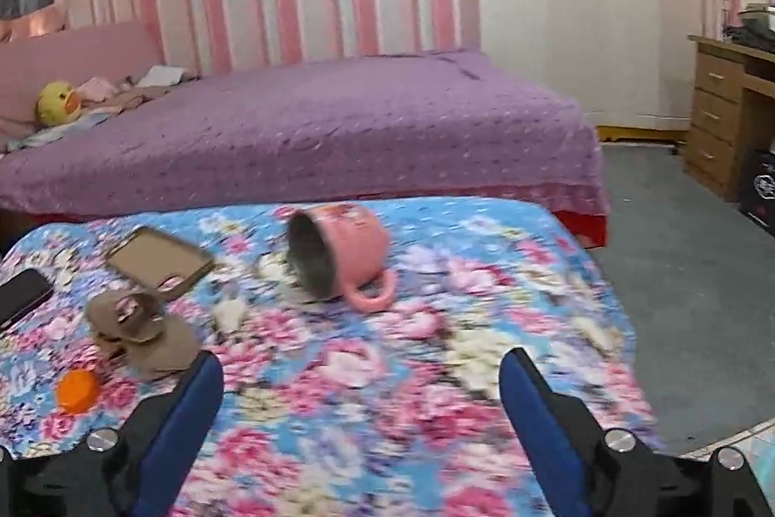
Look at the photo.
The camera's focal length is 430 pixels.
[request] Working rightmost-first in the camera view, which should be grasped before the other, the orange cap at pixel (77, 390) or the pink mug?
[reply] The pink mug
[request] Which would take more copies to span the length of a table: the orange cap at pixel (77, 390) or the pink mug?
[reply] The orange cap
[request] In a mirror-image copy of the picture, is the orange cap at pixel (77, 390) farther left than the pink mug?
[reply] No
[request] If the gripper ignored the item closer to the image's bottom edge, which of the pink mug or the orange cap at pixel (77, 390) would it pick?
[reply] The pink mug
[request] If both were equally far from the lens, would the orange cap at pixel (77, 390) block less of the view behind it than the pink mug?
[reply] Yes
